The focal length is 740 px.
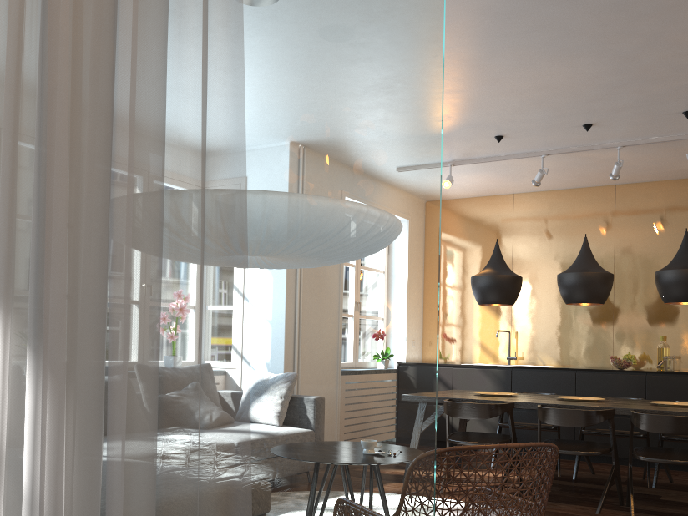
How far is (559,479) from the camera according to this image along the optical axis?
5.92 meters

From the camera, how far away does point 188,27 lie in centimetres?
108

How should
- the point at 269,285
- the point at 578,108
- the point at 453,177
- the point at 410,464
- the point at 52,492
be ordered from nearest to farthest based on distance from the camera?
1. the point at 52,492
2. the point at 410,464
3. the point at 269,285
4. the point at 578,108
5. the point at 453,177

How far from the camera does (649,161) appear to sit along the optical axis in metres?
6.86

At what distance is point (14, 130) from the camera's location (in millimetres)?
841

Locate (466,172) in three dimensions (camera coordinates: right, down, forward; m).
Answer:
(1.20, -0.83, 7.41)

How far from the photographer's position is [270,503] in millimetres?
2015

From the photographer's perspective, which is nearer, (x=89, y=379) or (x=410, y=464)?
(x=89, y=379)

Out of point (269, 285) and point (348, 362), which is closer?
point (348, 362)

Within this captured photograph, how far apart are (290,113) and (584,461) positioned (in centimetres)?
591

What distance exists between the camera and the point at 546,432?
281 inches

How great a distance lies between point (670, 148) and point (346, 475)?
549 centimetres

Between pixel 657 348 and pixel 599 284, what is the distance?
2.25 m

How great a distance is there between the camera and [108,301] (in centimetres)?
92

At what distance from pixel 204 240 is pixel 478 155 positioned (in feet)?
19.5

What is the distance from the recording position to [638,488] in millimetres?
5636

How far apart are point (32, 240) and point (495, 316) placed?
7.73m

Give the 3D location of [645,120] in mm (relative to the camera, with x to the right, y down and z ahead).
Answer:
(2251, -1018, 5694)

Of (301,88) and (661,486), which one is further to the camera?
(661,486)

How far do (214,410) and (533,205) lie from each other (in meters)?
7.50

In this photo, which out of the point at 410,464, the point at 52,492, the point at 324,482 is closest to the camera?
the point at 52,492

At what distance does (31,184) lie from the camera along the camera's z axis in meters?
0.85

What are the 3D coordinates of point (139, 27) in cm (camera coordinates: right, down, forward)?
(-26, -29, 97)
